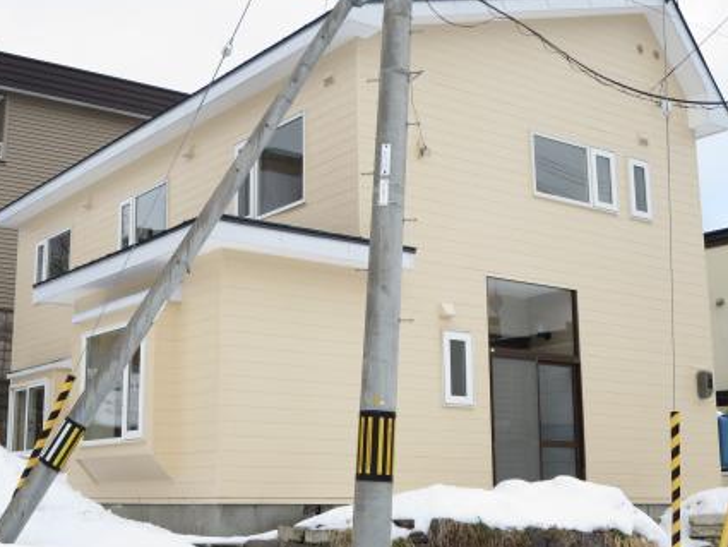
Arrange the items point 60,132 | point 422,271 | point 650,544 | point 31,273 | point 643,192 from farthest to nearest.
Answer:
point 60,132
point 31,273
point 643,192
point 422,271
point 650,544

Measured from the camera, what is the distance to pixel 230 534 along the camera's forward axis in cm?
1267

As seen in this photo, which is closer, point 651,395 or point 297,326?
point 297,326

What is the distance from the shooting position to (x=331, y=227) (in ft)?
47.1

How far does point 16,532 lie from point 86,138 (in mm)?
18678

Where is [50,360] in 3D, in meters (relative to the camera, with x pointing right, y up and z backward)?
(-5.68, -1.59, -20.11)

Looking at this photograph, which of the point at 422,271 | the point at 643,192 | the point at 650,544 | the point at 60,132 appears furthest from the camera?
the point at 60,132

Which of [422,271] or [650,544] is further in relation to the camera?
[422,271]

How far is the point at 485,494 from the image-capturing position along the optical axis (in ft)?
37.9

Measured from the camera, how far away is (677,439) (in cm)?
1052

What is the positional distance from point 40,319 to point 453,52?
9.86 m

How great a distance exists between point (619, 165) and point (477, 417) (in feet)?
16.4

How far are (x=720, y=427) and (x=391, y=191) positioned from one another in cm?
1034

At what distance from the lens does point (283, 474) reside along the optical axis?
42.8 feet

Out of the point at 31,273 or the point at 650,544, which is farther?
the point at 31,273

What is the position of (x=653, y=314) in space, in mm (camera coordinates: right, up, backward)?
(4372, -620, -17187)

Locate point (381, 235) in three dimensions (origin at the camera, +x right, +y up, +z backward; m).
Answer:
(0.15, 0.33, -9.94)

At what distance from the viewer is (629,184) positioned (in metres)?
17.3

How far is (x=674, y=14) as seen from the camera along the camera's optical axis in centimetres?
1783

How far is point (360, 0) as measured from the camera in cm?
1065

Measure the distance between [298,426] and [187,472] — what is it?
55.9 inches

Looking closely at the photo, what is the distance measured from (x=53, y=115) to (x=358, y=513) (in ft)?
63.3

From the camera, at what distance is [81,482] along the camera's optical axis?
15.8 metres
